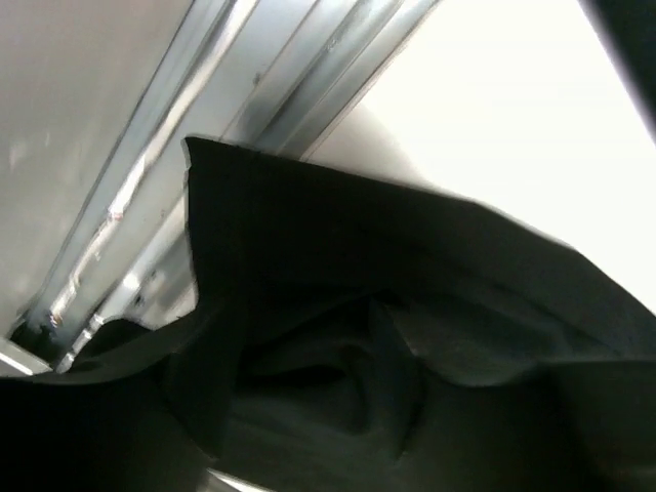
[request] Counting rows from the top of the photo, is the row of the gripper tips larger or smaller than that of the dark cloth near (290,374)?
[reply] Smaller.
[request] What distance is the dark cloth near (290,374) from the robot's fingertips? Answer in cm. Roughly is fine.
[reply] 3 centimetres.
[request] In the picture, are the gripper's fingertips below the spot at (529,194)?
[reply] Yes.
